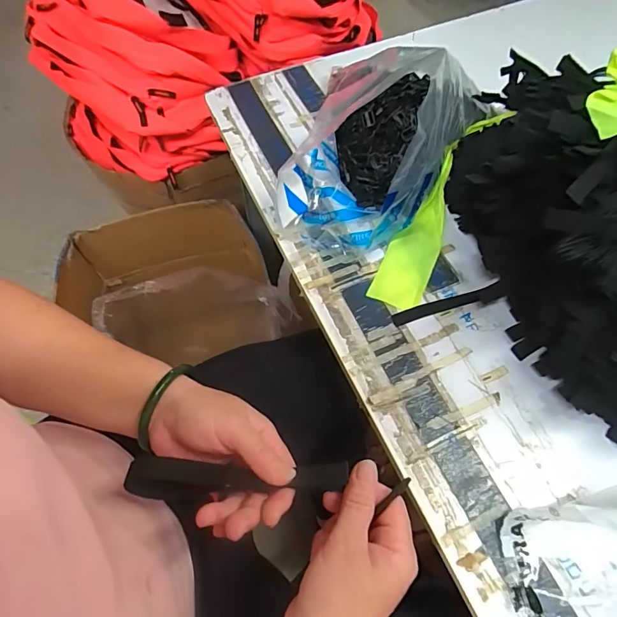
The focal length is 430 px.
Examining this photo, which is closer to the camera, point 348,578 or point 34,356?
point 348,578

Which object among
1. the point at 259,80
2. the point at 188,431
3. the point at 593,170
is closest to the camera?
the point at 188,431

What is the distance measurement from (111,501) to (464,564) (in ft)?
0.963

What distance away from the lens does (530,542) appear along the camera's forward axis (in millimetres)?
365

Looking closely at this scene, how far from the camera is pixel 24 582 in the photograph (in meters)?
0.206

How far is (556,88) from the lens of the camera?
16.34 inches

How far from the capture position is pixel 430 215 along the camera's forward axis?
0.543m

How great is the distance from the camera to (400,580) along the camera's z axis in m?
0.264

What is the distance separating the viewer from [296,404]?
1.773 ft

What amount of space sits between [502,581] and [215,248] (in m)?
0.927

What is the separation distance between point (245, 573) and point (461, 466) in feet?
0.752

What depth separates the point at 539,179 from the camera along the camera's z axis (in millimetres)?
400

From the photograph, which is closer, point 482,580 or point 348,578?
point 348,578

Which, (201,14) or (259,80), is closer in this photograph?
(259,80)

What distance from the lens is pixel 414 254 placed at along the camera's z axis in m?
0.514

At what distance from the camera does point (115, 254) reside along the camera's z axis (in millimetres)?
1017

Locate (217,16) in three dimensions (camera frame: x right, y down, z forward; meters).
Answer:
(-0.201, -0.644, 0.943)

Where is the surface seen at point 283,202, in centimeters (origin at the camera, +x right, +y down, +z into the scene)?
(-2.8, -12.0, 48.3)

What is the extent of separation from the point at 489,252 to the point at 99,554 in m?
0.425

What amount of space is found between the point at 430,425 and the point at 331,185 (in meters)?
0.307

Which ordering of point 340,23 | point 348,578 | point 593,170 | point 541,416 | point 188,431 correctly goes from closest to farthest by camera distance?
1. point 348,578
2. point 188,431
3. point 593,170
4. point 541,416
5. point 340,23

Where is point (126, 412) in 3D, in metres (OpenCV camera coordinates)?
(-0.139, 0.079, 0.327)

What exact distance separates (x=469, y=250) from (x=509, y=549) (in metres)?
0.319
